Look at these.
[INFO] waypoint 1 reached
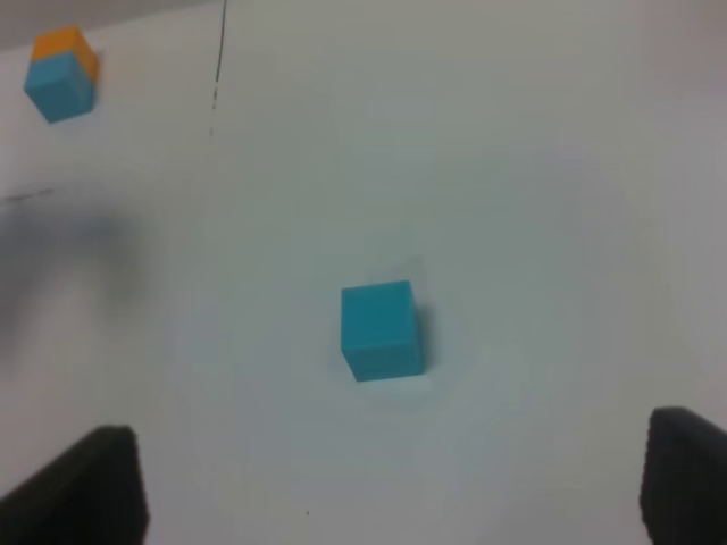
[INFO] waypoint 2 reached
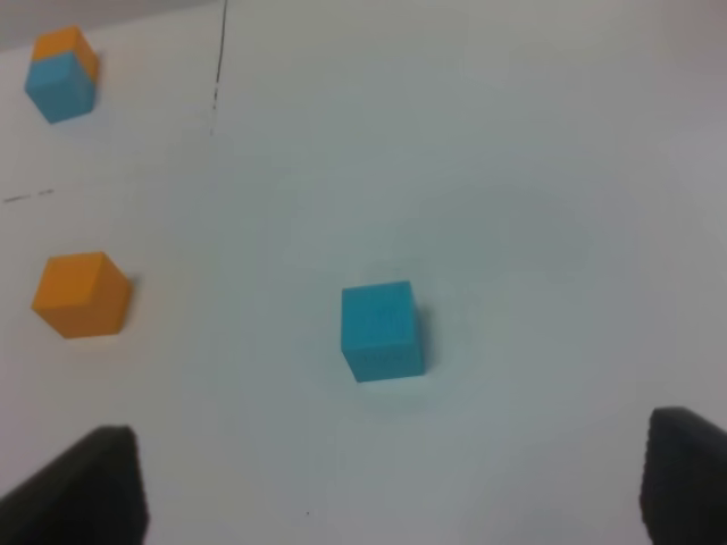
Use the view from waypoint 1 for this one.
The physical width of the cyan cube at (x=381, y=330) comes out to 4.2 centimeters.
